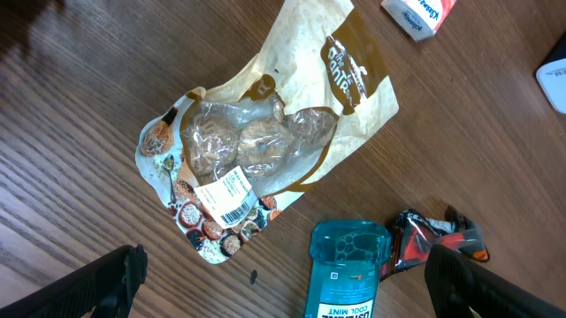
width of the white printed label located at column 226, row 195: 0.037 metres
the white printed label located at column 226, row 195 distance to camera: 0.217 metres
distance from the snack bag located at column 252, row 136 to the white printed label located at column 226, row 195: 0.049 metres
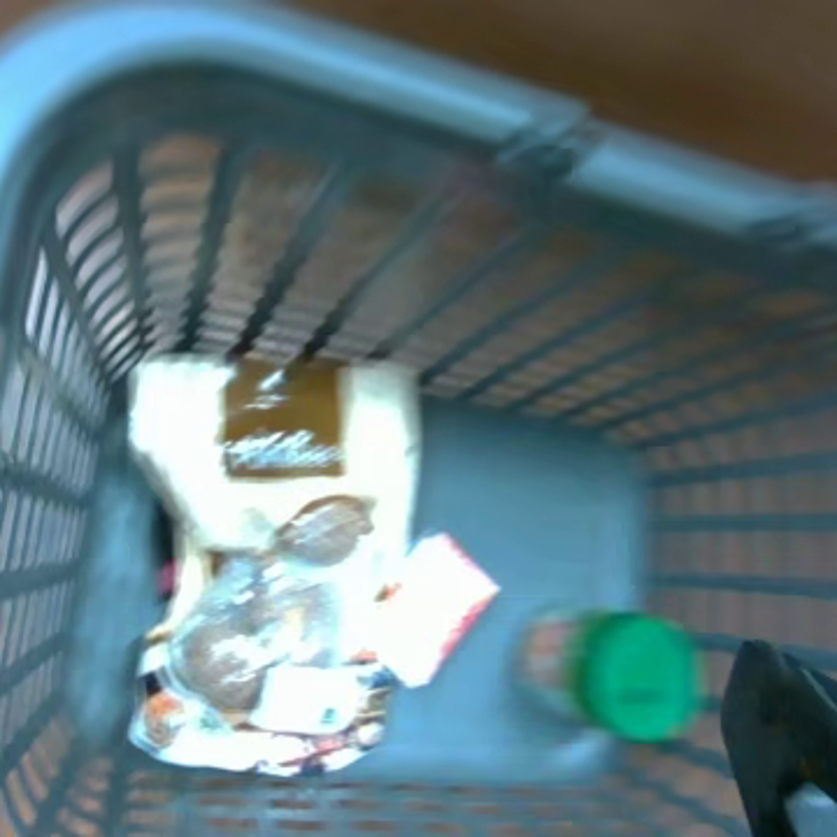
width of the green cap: 0.072 metres
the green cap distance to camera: 0.405 metres
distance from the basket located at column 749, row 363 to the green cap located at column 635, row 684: 0.179 metres
